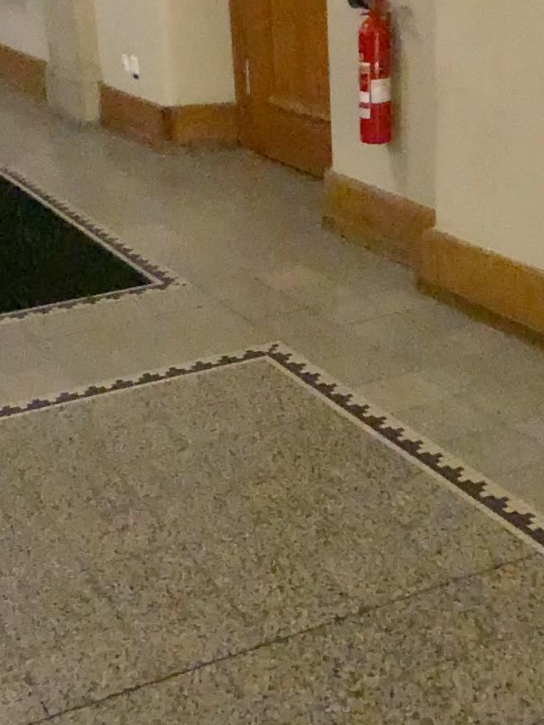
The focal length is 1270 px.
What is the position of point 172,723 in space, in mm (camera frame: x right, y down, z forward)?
(-162, 588, 2089)

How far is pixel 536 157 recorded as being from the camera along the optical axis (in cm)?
339

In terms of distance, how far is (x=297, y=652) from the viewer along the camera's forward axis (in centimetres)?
226

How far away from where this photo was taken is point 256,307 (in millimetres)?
3965

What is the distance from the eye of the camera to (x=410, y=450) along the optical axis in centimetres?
298

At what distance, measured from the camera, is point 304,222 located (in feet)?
15.6

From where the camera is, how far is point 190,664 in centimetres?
224

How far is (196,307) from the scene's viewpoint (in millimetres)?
3980

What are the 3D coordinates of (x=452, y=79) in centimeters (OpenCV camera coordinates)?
(52, -82, 366)

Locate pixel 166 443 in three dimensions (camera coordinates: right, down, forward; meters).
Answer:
(-0.25, 0.20, 3.06)

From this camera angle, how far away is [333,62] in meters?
4.51

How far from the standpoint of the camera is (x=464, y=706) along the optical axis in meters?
2.09
